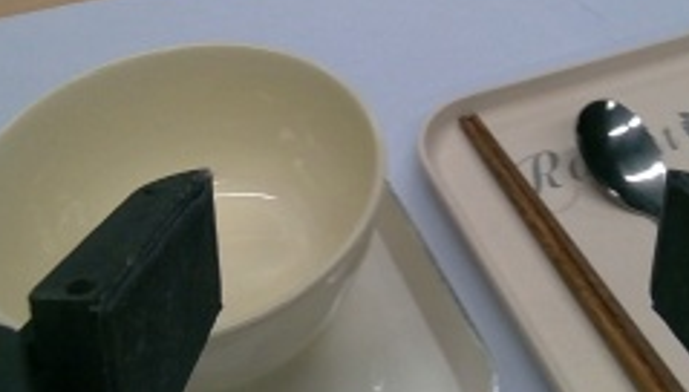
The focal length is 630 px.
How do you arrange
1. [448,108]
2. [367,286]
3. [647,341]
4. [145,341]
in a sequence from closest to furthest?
[145,341], [647,341], [367,286], [448,108]

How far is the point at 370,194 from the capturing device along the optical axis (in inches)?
6.74

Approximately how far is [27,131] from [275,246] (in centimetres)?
9.3

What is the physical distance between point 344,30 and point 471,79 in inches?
3.11

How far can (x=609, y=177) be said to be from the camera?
242 mm

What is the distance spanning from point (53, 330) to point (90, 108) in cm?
16.5

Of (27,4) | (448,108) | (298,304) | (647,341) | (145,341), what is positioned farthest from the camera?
(27,4)

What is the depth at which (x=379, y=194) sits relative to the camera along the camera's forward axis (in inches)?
6.71

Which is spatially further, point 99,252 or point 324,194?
point 324,194

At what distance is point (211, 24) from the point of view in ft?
1.147

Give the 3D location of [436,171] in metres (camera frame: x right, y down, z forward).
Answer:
(0.039, -0.010, 0.261)

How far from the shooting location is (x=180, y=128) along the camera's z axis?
0.766 ft

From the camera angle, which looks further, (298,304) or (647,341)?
(647,341)

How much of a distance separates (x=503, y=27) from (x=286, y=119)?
0.166 metres

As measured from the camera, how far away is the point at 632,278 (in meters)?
0.223

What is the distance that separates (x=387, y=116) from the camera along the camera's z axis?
0.292 m

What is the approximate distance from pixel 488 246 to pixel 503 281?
0.021m

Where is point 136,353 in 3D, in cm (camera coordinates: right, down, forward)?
(-2.3, 1.8, 7.3)

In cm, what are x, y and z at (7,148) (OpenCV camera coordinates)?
(-10.4, -1.5, 19.6)

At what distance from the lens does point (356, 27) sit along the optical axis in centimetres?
34.2

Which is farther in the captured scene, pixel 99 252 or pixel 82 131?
pixel 82 131

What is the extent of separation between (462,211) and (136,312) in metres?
0.186

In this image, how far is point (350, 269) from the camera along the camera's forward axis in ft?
0.568
